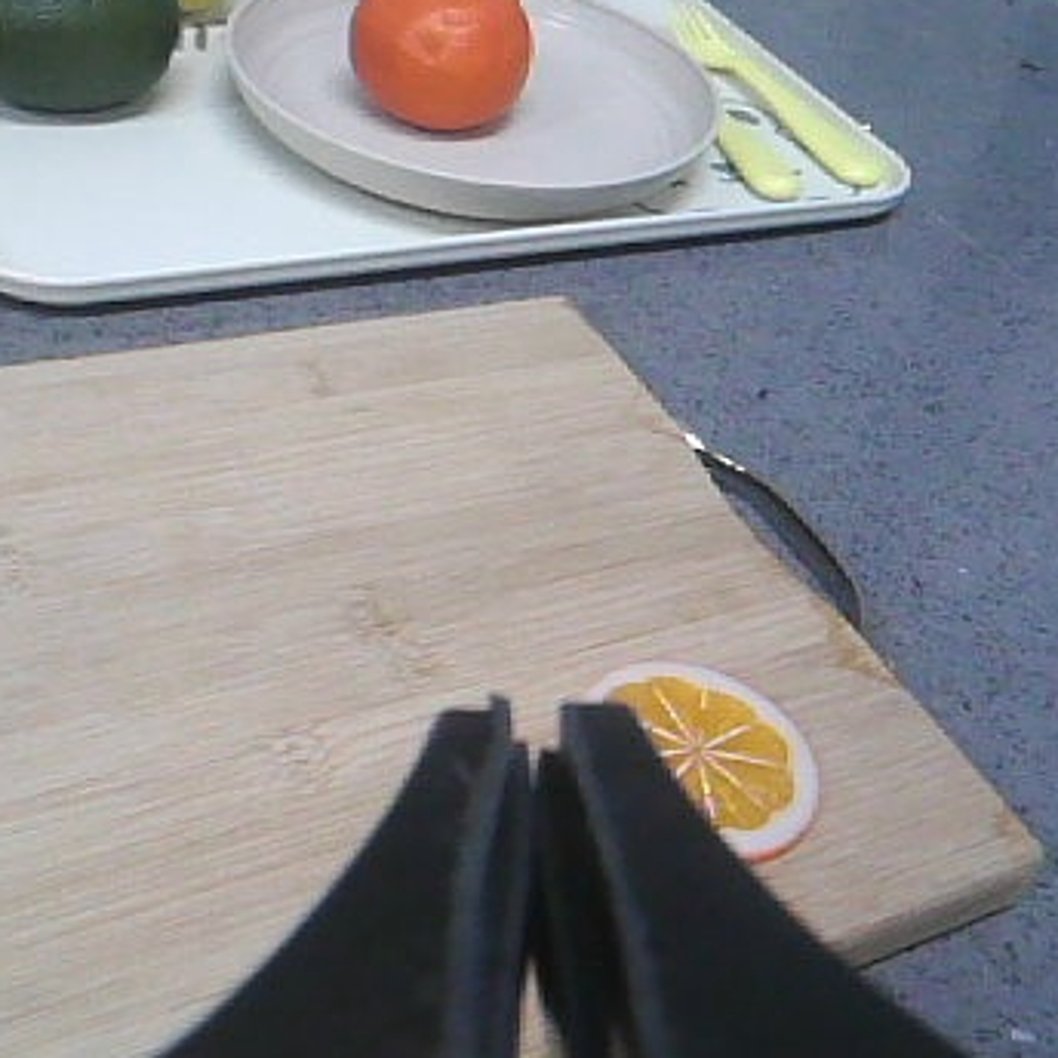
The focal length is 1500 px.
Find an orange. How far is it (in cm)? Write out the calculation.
Location: (444, 44)
Opposite edges: (355, 6), (523, 82)
Size in pixels = sqrt((523 - 355)^2 + (82 - 6)^2) = 184 px
Physical size ≈ 7.0 cm
Distance = focal length * physical size / size in pixels = 1500 * 7.0 / 184 = 57.1 cm
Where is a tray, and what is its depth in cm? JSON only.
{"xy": [170, 198], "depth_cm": 53.1}
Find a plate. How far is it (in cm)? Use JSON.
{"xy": [613, 121], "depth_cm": 64.4}
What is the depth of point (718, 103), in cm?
60.7
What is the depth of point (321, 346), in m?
0.455
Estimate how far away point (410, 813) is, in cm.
10.2
